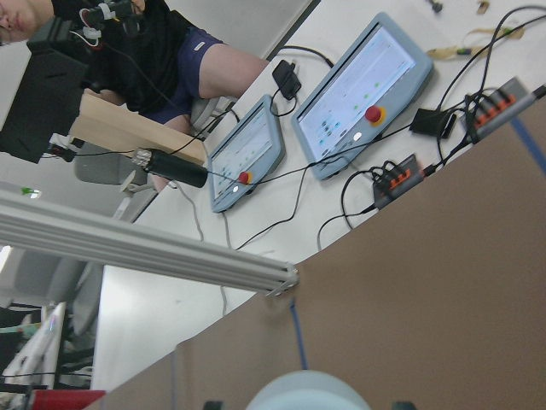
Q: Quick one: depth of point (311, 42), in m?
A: ~1.003 meters
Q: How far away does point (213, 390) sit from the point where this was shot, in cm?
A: ~74.9 centimeters
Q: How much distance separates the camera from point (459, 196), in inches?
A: ~19.1 inches
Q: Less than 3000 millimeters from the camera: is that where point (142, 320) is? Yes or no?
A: yes
